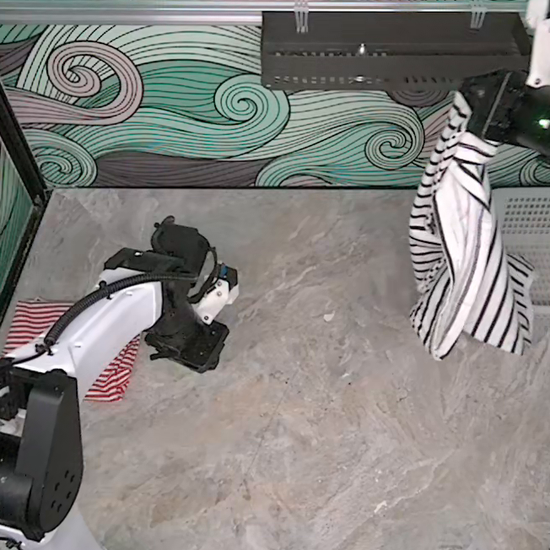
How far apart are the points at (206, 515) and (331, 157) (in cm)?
68.7
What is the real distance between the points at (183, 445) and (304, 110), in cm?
61.2
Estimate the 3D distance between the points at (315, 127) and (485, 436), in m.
0.616
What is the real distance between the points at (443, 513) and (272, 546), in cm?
23.5
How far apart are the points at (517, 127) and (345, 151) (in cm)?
67.7
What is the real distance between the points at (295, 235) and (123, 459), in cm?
49.1
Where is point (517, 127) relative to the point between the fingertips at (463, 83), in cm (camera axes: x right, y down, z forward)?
2.4, 6.3, -9.4
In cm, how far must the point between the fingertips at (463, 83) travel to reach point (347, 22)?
37.5
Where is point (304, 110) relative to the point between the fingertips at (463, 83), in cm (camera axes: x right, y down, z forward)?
-16.6, -7.4, 48.3
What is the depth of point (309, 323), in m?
1.035
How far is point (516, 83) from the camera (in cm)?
54.3
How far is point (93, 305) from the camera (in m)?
0.578
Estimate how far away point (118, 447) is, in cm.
89.6
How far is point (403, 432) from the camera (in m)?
0.914
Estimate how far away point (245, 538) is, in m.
0.820
